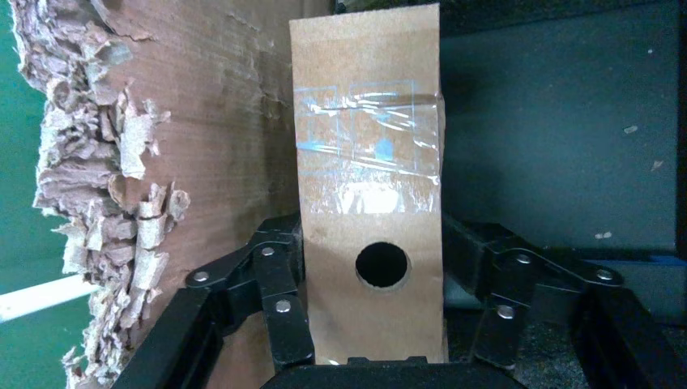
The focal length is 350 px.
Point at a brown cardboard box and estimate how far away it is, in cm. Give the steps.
Position in the image: (368, 109)
Opposite edges: (299, 188), (439, 183)
Apparent size = √((439 − 299)² + (188 − 183)²) = 140 px
True size ≈ 5.4 cm
Distance = focal length × true size / apparent size = 350 × 5.4 / 140 = 13.5 cm
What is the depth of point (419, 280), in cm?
13.5
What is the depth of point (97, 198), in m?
0.11
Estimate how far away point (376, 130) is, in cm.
13.3
